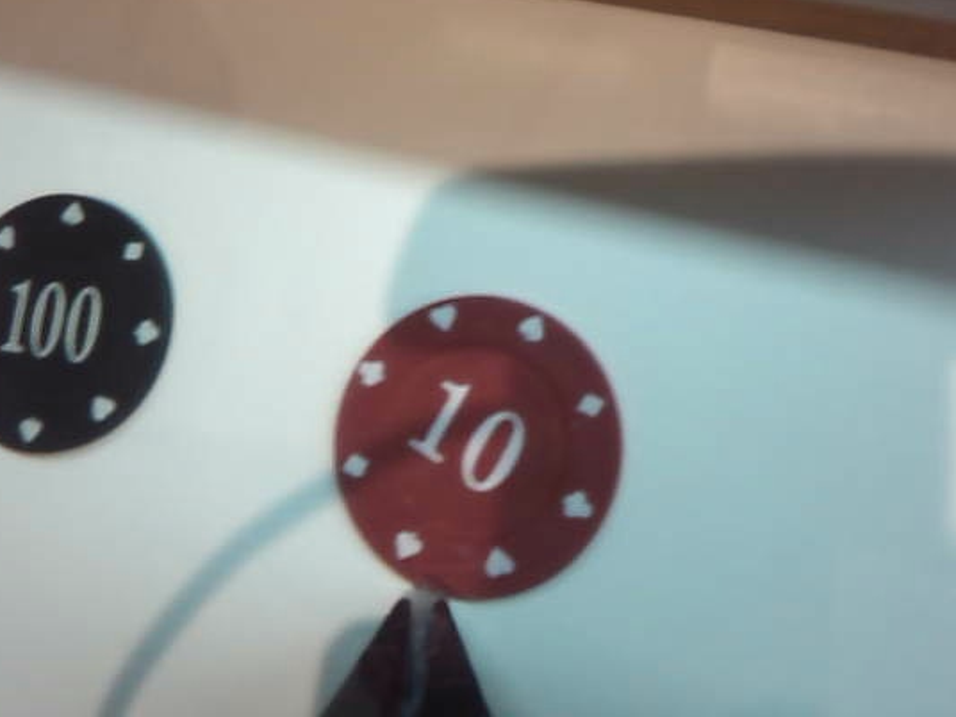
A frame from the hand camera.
- Reading the scene left to right like a line of text, which comes first, the black chip at (61, 305) or the red chip at (480, 430)?
- The black chip.
- To drag a cursor across this photo from the black chip at (61, 305) to the red chip at (480, 430), which way would you move the mouse, right or left?
- Right.
